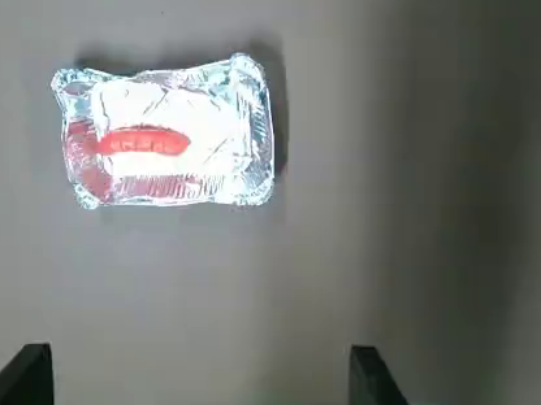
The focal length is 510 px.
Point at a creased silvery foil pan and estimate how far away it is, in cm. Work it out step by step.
Location: (160, 138)
Edges: (63, 145), (273, 127)
Span in the image = √((273 − 63)² + (145 − 127)²) = 211 px
Actual span ≈ 22.3 cm
Depth = focal length × actual span ÷ span in the image = 510 × 22.3 ÷ 211 = 53.9 cm
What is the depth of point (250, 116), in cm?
54.1
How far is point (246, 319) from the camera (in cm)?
64.3
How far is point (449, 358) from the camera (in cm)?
63.9
